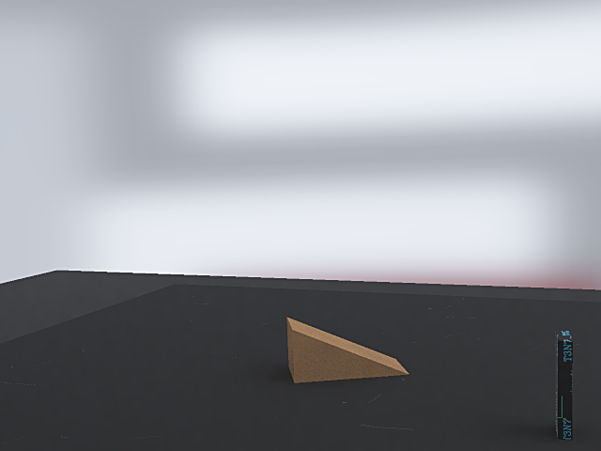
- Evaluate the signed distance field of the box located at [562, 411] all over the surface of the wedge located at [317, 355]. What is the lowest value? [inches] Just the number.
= 6.0
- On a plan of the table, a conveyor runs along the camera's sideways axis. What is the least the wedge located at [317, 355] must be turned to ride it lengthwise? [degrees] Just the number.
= 7
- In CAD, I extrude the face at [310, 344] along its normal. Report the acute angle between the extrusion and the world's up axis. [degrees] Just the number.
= 90
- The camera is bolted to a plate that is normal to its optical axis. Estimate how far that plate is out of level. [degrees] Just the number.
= 84
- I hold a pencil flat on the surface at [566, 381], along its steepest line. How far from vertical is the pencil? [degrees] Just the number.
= 0
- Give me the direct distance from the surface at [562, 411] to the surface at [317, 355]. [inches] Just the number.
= 8.6
